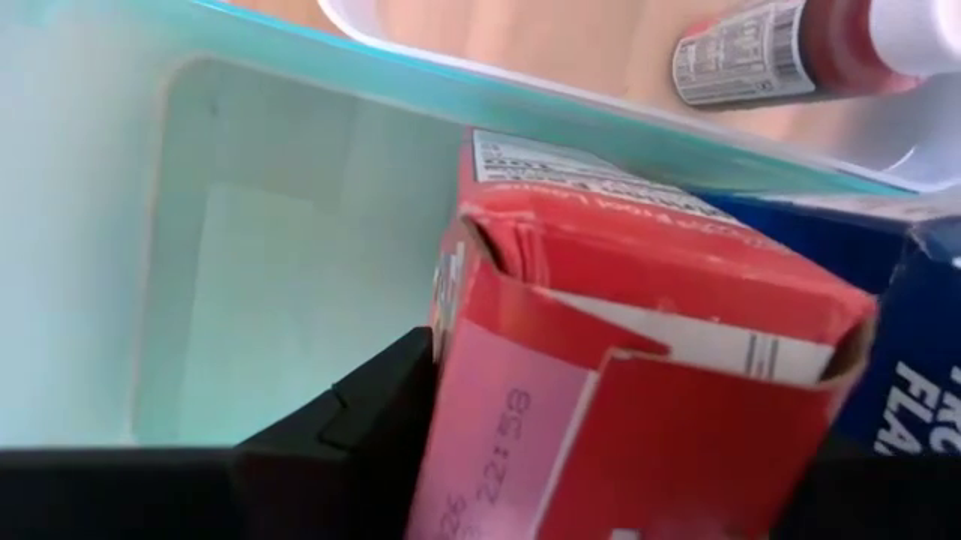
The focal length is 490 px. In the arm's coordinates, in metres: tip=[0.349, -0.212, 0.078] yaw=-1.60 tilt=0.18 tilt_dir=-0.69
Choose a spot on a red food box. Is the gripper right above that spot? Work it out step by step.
Red food box: pixel (652, 344)
Going straight down, the gripper lands at: (525, 349)
Offset right in the picture ≈ 0.002 m
Offset up in the picture ≈ 0.022 m
Picture right, in the arm's axes = (cos(yaw), sin(yaw)) = (cos(-1.60), sin(-1.60)) = (-0.029, -1.000)
Picture up, in the arm's axes = (-sin(yaw), cos(yaw)) = (1.000, -0.029)
Move = offset right × picture right + offset up × picture up = 0.002 × (-0.029, -1.000) + 0.022 × (1.000, -0.029) = (0.022, -0.003) m
Goal = tip + move = (0.349, -0.212) + (0.022, -0.003) = (0.371, -0.215) m
Distance to move = √(0.022² + (-0.003)²) = 0.022 m
Lined up (within 0.02 m)? 0.022 ≥ 0.02, so no
